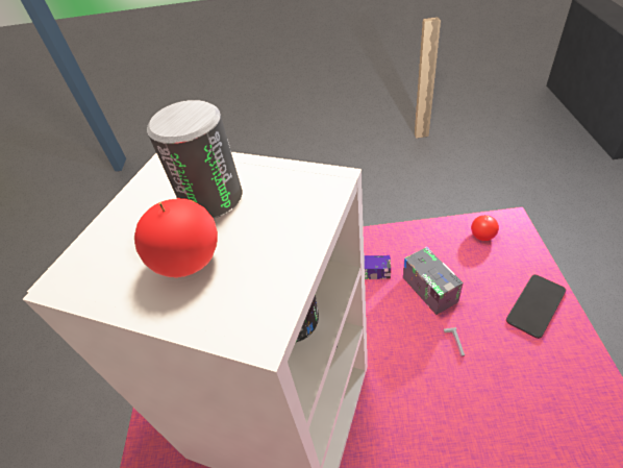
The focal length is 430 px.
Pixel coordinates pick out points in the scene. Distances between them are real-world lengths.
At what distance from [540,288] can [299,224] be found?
28.88 inches

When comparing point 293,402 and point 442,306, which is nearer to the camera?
point 293,402

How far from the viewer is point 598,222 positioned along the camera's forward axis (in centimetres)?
196.6

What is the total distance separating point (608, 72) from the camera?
2190 millimetres

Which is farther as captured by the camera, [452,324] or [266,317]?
[452,324]

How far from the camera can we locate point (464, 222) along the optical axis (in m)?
1.137

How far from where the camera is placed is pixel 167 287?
1.413 ft

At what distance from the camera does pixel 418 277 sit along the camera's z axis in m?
0.959

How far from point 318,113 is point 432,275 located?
212.9cm

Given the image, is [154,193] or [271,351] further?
[154,193]

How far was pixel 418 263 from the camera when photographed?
967 millimetres

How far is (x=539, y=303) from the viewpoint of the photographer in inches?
36.94

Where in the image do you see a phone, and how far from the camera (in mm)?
[536,305], 936 mm

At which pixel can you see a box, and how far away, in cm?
[431,280], 93.1 cm

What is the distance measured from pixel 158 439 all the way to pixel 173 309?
56.0 cm

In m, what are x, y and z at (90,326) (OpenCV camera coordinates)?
(-0.218, 0.091, 0.432)

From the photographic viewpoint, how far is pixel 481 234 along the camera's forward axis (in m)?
1.053

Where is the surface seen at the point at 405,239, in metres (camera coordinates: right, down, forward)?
(0.244, 0.013, 1.119)

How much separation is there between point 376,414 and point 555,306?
0.456 m

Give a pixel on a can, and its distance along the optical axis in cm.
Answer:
(196, 155), 42.8 cm
